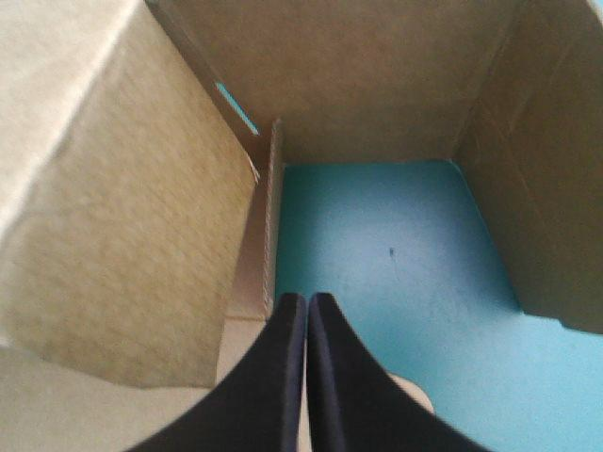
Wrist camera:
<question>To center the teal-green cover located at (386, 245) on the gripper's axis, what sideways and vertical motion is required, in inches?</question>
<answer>Right 2.0 in / down 2.0 in.</answer>
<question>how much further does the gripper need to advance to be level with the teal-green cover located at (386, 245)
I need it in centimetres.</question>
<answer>15.3 cm.</answer>
